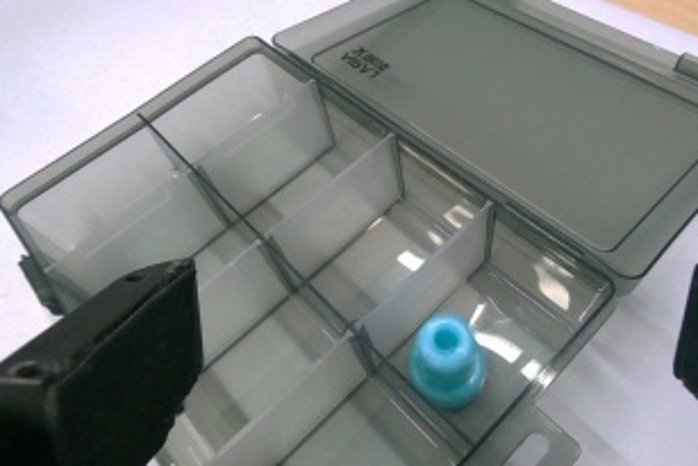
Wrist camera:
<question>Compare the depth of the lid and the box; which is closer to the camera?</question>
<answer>box</answer>
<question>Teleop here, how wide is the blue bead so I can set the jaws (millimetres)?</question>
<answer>24</answer>
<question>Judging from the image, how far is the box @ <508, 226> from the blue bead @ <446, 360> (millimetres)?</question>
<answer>54</answer>
